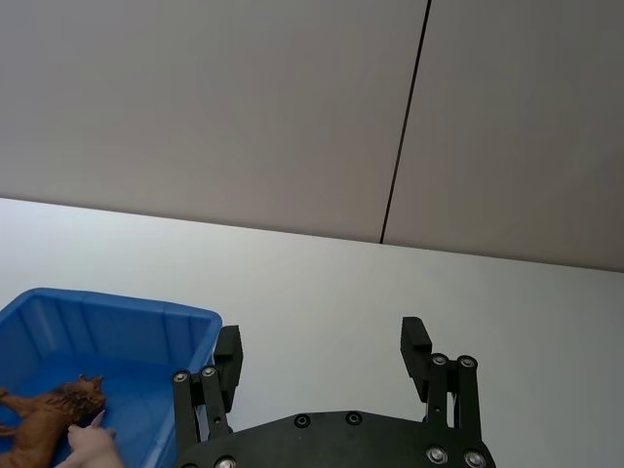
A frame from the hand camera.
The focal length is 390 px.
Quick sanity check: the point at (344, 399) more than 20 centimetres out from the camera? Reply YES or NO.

YES.

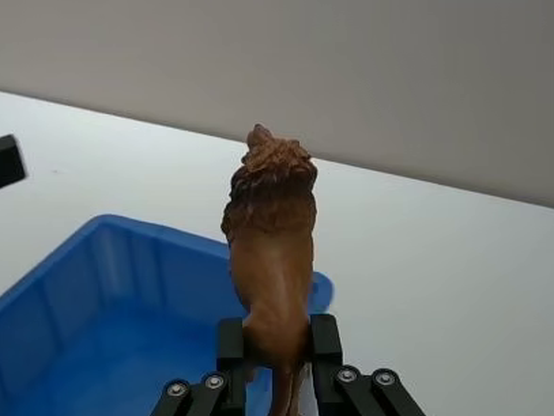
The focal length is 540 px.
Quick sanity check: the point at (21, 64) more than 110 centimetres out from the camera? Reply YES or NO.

NO.

